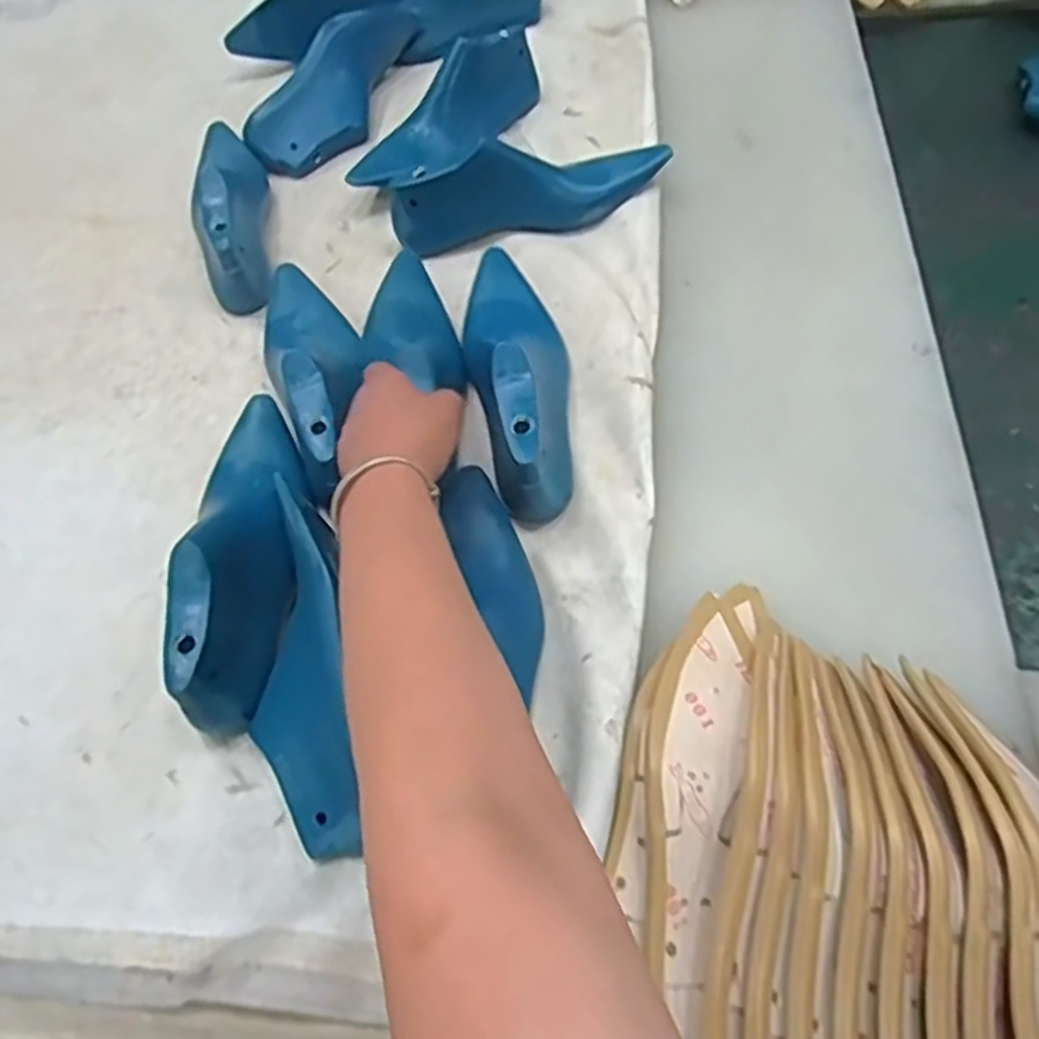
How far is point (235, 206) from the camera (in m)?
0.757
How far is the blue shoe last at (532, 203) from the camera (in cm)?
74.7
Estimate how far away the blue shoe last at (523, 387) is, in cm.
60.6
